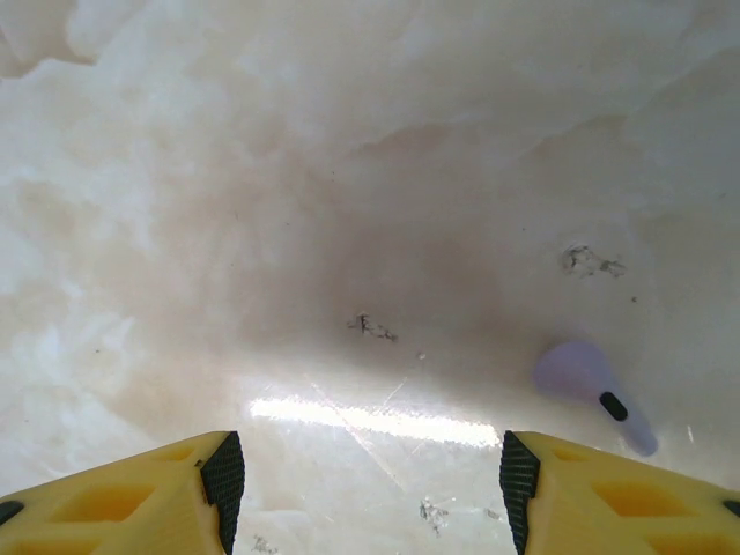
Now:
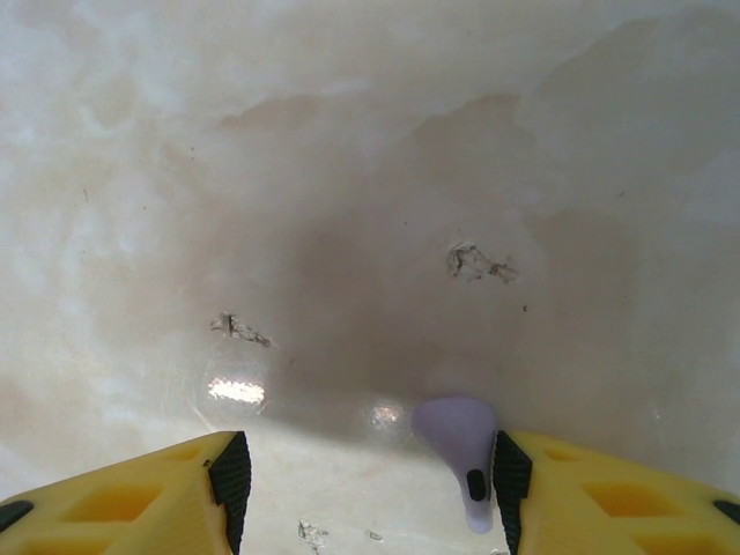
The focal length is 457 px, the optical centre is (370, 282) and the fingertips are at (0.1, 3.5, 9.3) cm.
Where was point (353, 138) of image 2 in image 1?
[477, 157]
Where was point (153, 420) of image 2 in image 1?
[288, 412]
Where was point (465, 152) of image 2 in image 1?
[577, 165]
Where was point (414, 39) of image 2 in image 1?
[531, 74]
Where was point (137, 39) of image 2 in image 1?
[287, 85]
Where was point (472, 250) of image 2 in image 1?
[584, 250]
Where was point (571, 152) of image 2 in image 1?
[673, 161]
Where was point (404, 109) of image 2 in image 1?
[523, 131]
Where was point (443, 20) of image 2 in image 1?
[557, 56]
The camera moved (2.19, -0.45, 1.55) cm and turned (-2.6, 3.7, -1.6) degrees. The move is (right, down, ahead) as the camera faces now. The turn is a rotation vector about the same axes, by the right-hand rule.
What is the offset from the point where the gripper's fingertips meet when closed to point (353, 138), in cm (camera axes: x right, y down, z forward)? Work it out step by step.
Same point in image 1: (477, 157)
Lens distortion: small
With the camera's turn undone = (477, 157) rotated by (2.6, -3.7, 1.6) degrees = (451, 139)
Shift in x = 451 - 353 = 98 px
Pixels from centre = 451 - 370 = 81 px
Depth = (focal length × move right - pixels from centre × move ahead) / shift = (457 × 2.19 - 81 × 1.55) / 98 = (1000.83 - 125.55) / 98 = 875.28 / 98 = 8.9 cm
Right of the camera = (x - centre x) × depth / focal length = (353 - 370) × 8.9 / 457 = -0.3 cm
Down from the camera = (y - centre y) × depth / focal length = (138 - 282) × 8.9 / 457 = -2.8 cm
Offset = (right, down, depth) - fingertips = (-0.3, -2.8, 8.9) - (0.1, 3.5, 9.3) = (-0.4, -6.3, -0.4) cm
Would the fingertips close on that exact spot? no
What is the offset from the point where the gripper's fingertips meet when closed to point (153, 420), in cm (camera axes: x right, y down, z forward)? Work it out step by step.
Same point in image 1: (288, 412)
Lens distortion: small
With the camera's turn undone = (288, 412) rotated by (2.6, -3.7, 1.6) degrees = (255, 389)
Shift in x = 255 - 153 = 102 px
Pixels from centre = 255 - 370 = -115 px
Depth = (focal length × move right - pixels from centre × move ahead) / shift = (457 × 2.19 - (-115) × 1.55) / 102 = (1000.83 - (-178.25)) / 102 = 1179.08 / 102 = 11.6 cm
Right of the camera = (x - centre x) × depth / focal length = (153 - 370) × 11.6 / 457 = -5.5 cm
Down from the camera = (y - centre y) × depth / focal length = (420 - 282) × 11.6 / 457 = 3.5 cm
Offset = (right, down, depth) - fingertips = (-5.5, 3.5, 11.6) - (0.1, 3.5, 9.3) = (-5.6, 0.0, 2.3) cm
Would the fingertips close on that exact spot? no
